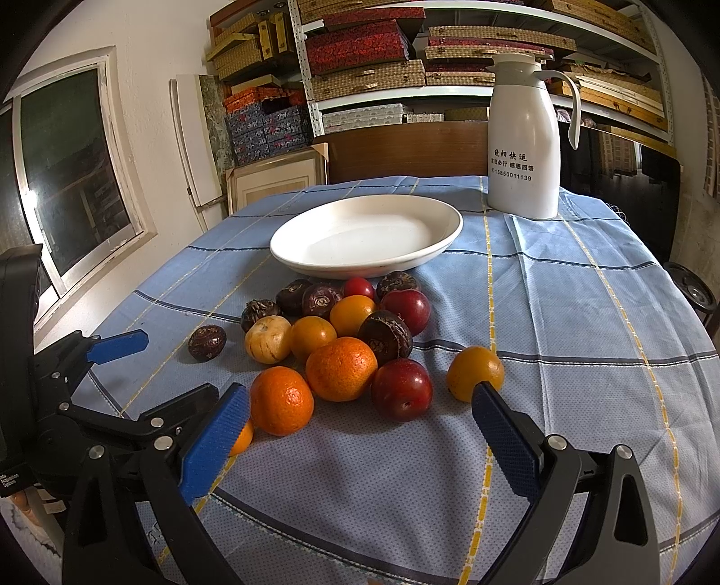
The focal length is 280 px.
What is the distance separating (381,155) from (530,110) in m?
0.959

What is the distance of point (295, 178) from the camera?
1277 mm

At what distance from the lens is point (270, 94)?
1.273 meters

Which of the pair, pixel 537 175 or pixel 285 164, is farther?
pixel 285 164

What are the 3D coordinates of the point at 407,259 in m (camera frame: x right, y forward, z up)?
(0.044, 0.263, 0.045)

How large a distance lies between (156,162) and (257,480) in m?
1.552

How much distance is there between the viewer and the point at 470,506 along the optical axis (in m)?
0.112

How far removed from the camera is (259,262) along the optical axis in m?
0.401

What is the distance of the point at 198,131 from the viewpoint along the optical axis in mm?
1133

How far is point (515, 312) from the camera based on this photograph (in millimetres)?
230

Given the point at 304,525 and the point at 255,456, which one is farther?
the point at 255,456

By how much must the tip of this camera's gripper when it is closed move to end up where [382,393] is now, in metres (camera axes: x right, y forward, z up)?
(0.011, 0.030, -0.015)

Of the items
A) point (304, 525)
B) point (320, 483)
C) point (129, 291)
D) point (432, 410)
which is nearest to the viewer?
point (304, 525)

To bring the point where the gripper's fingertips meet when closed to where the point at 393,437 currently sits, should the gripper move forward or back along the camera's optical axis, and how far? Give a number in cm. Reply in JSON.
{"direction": "forward", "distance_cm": 3.1}

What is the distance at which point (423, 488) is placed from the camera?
0.129 m

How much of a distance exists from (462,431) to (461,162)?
121.7 centimetres

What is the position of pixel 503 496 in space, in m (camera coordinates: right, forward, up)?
(0.078, 0.112, -0.105)

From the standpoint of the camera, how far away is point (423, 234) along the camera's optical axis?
372 millimetres

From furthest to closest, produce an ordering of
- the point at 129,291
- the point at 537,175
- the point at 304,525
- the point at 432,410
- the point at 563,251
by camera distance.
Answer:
the point at 129,291
the point at 537,175
the point at 563,251
the point at 432,410
the point at 304,525

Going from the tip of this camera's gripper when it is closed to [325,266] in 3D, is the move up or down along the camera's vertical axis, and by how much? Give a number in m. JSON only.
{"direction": "up", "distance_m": 0.076}

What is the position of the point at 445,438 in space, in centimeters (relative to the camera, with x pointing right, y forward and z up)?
(5.1, 15.2, -8.1)

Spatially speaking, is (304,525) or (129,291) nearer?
(304,525)

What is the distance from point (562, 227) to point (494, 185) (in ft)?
0.465

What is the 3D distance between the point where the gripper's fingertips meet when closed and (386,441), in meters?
0.058

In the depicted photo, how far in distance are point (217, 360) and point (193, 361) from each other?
0.106ft

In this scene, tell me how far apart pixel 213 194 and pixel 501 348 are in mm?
1699

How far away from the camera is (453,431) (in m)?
0.154
